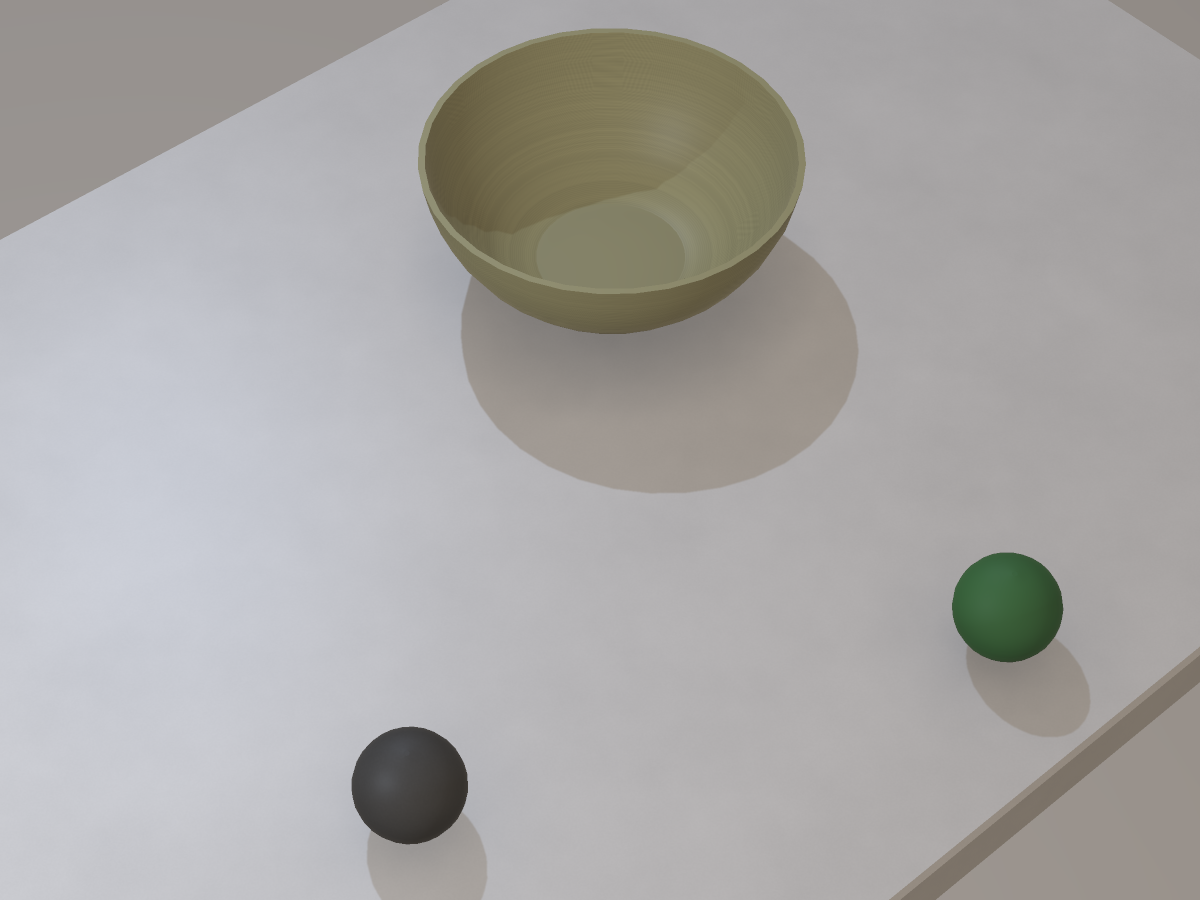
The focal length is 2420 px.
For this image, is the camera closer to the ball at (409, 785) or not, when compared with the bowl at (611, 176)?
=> Yep
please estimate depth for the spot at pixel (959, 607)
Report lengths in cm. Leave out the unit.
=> 93.6
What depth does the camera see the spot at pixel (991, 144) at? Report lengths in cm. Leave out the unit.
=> 114.7
